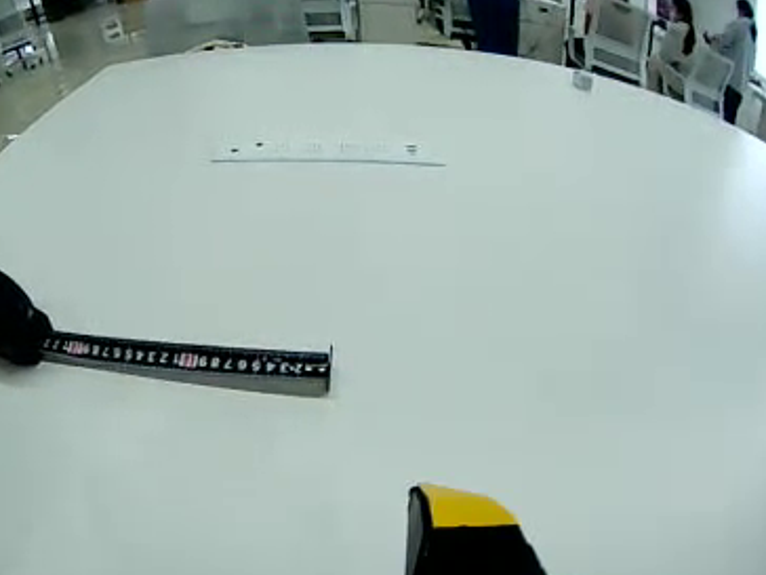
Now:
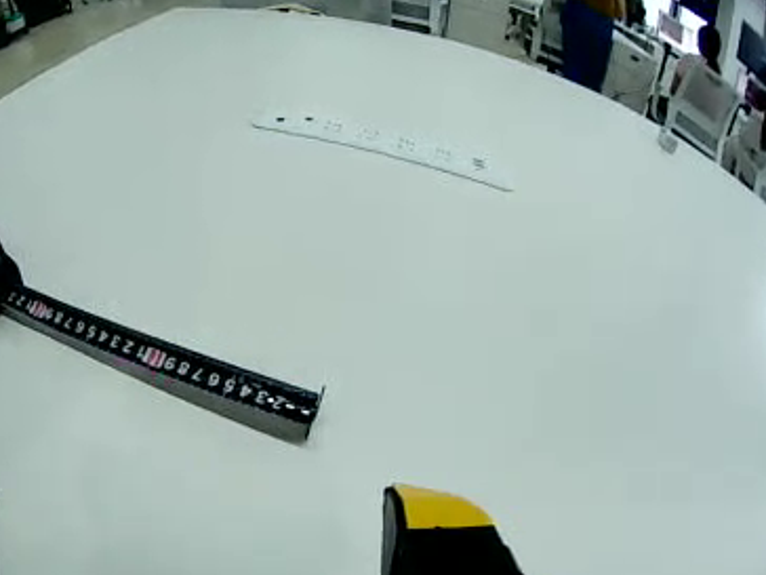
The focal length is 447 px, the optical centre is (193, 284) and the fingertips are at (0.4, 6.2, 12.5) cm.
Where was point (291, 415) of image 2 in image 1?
[312, 375]
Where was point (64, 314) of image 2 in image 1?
[100, 346]
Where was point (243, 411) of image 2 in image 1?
[272, 383]
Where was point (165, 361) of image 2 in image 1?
[198, 360]
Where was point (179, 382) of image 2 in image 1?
[214, 374]
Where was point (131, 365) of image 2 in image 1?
[169, 371]
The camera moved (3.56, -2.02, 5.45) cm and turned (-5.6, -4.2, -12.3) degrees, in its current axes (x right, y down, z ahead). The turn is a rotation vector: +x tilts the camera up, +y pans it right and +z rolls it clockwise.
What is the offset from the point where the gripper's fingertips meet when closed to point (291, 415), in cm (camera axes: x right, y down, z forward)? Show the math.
Same point in image 1: (312, 375)
Lens distortion: small
With the camera's turn undone = (312, 375) rotated by (5.6, 4.2, 12.3) degrees = (327, 359)
Disparity in y = 359 - 415 = -56 px
Pixels from centre = 359 - 284 = 75 px
Depth = (focal length × move down - pixels from centre × move ahead) / disparity = (447 × (-2.02) - 75 × 5.45) / (-56) = (-902.94 - 408.75) / (-56) = -1311.69 / (-56) = 23.4 cm
Right of the camera ≈ 5.4 cm
Down from the camera ≈ 7.2 cm
Offset = (right, down, depth) - fingertips = (5.4, 7.2, 23.4) - (0.4, 6.2, 12.5) = (5.0, 1.0, 10.9) cm
If I closed now, would that point be between the fingertips? no
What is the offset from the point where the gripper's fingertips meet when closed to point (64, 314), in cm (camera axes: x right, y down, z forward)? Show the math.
Same point in image 1: (100, 346)
Lens distortion: small
With the camera's turn undone = (100, 346) rotated by (5.6, 4.2, 12.3) degrees = (128, 284)
Disparity in x = 128 - 64 = 64 px
Pixels from centre = 128 - 193 = -65 px
Depth = (focal length × move right - pixels from centre × move ahead) / disparity = (447 × 3.56 - (-65) × 5.45) / 64 = (1591.32 - (-354.25)) / 64 = 1945.57 / 64 = 30.4 cm
Right of the camera ≈ -9.0 cm
Down from the camera ≈ 2.1 cm
Offset = (right, down, depth) - fingertips = (-9.0, 2.1, 30.4) - (0.4, 6.2, 12.5) = (-9.4, -4.1, 17.9) cm
If I closed now, would that point be between the fingertips? no
